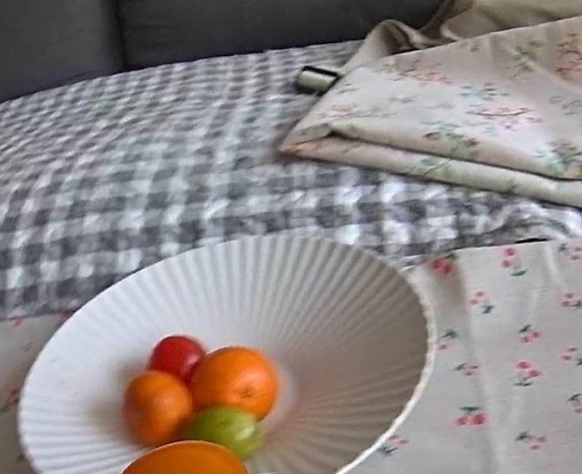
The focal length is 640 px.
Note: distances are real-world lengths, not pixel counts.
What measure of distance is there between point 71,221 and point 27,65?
57.5 cm

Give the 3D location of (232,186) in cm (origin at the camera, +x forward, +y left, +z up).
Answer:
(46.4, 4.2, 3.7)

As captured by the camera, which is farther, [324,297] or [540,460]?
[324,297]

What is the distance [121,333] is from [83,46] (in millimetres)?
691

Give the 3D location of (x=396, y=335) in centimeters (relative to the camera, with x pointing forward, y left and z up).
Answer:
(31.4, -5.3, -4.7)

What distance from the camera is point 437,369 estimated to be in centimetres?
33.5

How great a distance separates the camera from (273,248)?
1.316 ft

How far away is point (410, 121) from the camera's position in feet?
1.496

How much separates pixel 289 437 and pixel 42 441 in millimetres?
121

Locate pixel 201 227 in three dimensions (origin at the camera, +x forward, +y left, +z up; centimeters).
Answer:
(44.2, 6.1, 0.6)

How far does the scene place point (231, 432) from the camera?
0.901 ft

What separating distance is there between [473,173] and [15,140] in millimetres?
530

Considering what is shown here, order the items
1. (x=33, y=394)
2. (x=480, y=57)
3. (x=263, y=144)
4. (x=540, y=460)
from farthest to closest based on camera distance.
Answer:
(x=480, y=57) → (x=263, y=144) → (x=33, y=394) → (x=540, y=460)

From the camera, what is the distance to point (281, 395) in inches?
13.06

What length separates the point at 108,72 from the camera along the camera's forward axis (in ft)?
3.100

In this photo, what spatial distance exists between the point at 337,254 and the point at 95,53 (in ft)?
2.307

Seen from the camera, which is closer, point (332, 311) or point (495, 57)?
point (332, 311)

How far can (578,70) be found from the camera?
0.491 meters

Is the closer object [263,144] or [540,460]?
[540,460]

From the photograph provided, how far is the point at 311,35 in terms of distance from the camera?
0.833 m

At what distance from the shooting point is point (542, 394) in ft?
0.981

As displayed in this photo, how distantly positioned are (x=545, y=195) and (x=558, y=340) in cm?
11.1

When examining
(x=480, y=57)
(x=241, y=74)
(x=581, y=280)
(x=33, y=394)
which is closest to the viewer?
(x=33, y=394)
